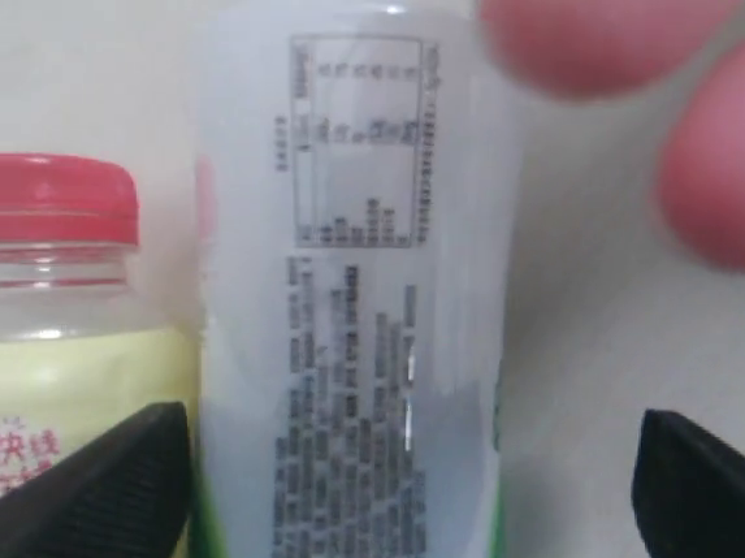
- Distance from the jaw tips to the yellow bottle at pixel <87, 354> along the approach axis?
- The yellow bottle at pixel <87, 354> is 1.0 cm ahead.
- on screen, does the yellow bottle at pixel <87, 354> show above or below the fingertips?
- In the frame, the yellow bottle at pixel <87, 354> is above the fingertips.
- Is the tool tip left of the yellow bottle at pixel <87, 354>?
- No.
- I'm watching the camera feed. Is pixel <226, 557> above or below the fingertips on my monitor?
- Pixel <226, 557> appears below the fingertips in the picture.
